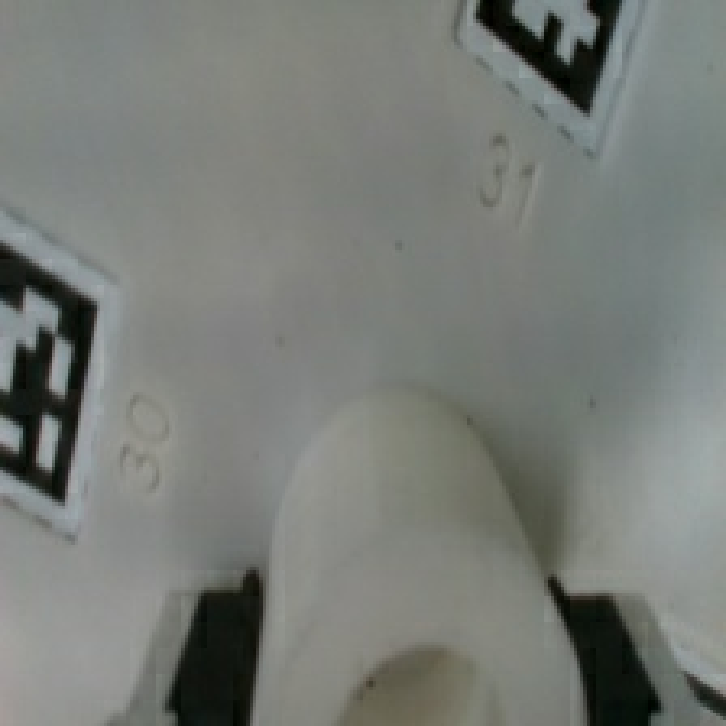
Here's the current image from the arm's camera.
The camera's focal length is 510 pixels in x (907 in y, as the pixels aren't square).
I need the actual distance from the spot at (546, 516) to the spot at (539, 358), not the on-screen one. Give it in cm. Leave out the unit. 1.7
Checking: how far is the spot at (546, 516) from my camera right now, in cm? Leave out the unit. 9.1
In this image, is the spot at (183, 37) over 10 cm away from the camera? Return a boolean. false
Can you tell if the spot at (316, 79) is more than 4 cm away from the camera? Return a boolean. true
I'd like the distance from the camera to the spot at (53, 244). Give it in cm. Leave out the unit. 7.5
Estimate the camera's range to the spot at (614, 533). Give it in cm. Leave out the unit. 9.3
camera to the spot at (539, 358) distance pls
Give it in cm. Leave out the unit. 8.6
Find the distance between the spot at (283, 186) and the camera. Give it in cm. Leave out the unit. 7.7
